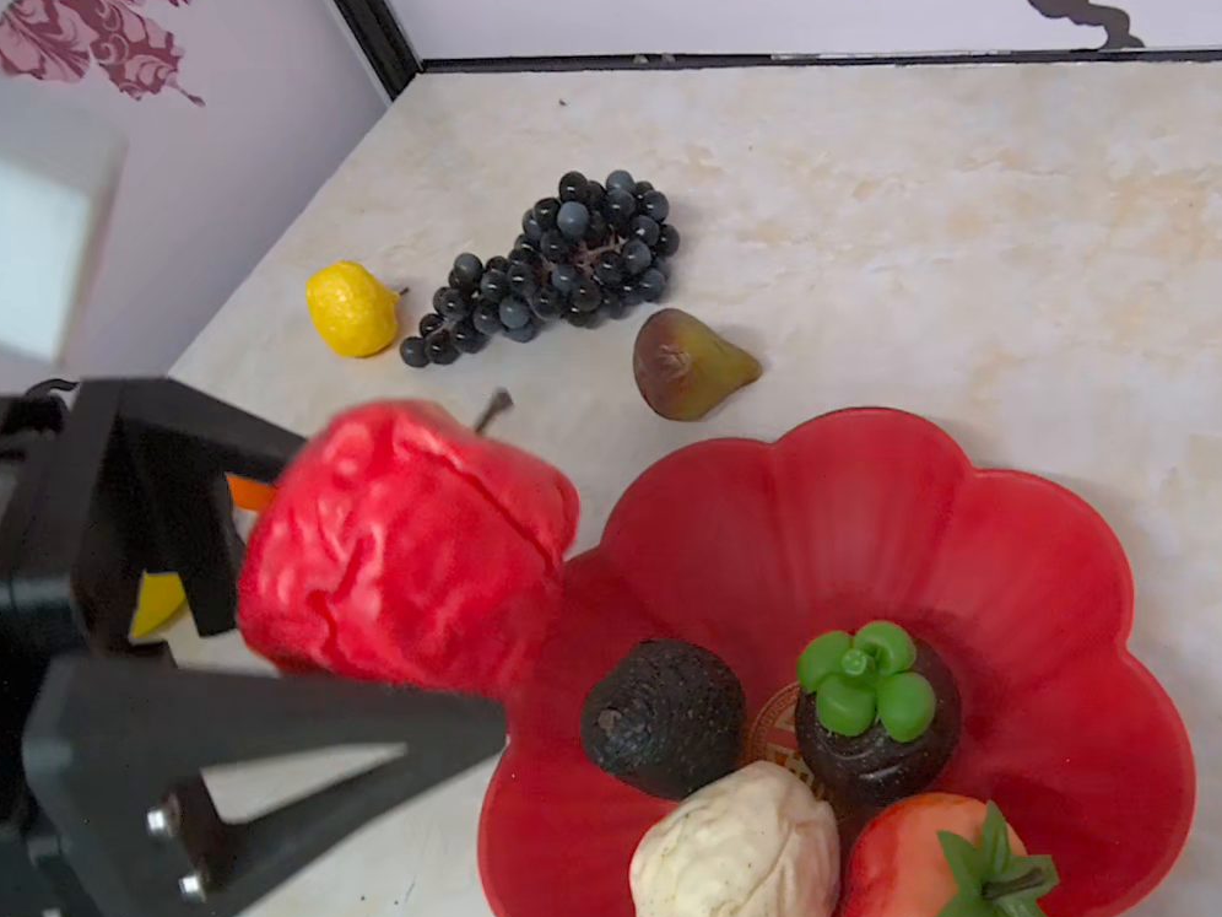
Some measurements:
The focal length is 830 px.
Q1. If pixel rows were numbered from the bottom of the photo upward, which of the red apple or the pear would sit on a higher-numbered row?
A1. the red apple

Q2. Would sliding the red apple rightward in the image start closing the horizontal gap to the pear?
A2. yes

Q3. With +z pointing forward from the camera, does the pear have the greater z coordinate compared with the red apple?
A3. yes

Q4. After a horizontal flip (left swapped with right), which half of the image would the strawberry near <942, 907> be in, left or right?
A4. left

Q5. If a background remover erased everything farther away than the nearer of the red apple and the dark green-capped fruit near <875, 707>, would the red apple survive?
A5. yes

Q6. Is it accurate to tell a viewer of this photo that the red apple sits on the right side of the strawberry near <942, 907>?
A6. no

